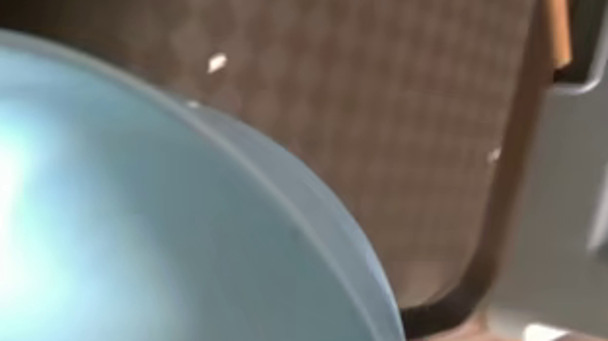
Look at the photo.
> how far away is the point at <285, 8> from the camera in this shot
About 23.4 cm.
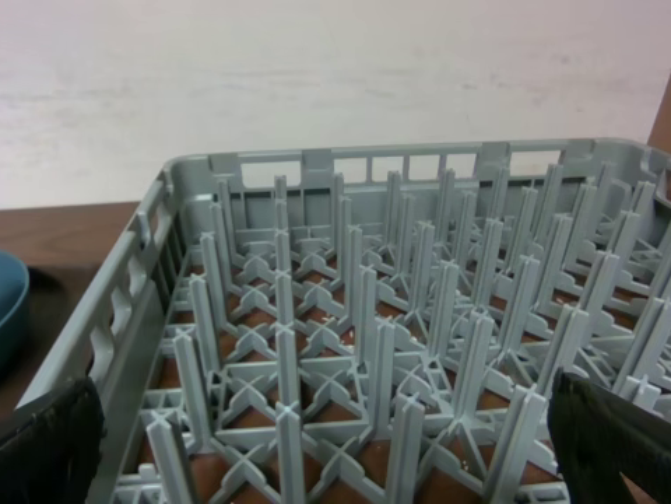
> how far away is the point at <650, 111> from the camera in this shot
About 61.0 cm.
